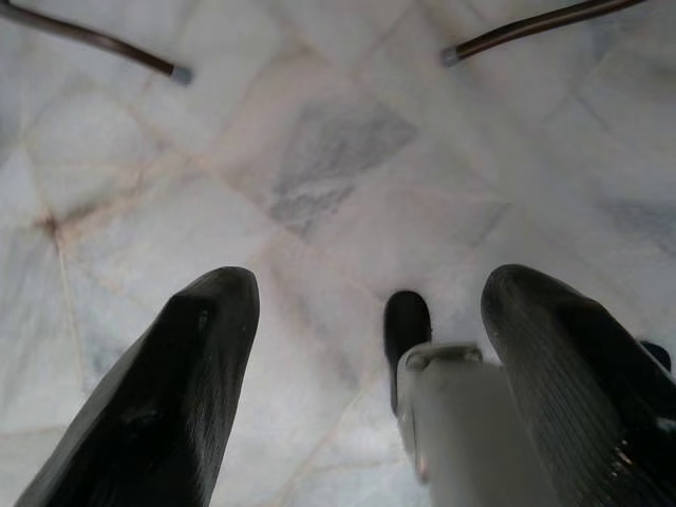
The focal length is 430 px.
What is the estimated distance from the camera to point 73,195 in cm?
68.1

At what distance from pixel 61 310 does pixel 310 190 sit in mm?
436

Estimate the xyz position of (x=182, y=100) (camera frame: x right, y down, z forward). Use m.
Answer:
(-0.257, -0.247, 0.684)

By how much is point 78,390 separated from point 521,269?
756 millimetres

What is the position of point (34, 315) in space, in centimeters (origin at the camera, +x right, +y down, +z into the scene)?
(-48.8, 9.5, 67.5)

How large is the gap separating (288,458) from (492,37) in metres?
0.69

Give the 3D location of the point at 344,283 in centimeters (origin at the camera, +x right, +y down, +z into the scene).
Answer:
(0.4, 4.4, 66.4)

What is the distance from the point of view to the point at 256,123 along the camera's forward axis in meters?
0.68

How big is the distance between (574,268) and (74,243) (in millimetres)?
783

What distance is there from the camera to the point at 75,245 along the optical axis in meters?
0.68

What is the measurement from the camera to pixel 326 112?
2.225 ft

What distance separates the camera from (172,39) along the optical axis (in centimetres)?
69.1

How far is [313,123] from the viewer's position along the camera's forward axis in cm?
67.8

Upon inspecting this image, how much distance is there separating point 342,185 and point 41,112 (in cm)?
50.4

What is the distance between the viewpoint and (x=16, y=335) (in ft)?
2.21

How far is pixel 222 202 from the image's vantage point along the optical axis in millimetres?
675

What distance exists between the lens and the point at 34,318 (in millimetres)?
675

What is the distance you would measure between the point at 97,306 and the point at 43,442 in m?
0.23
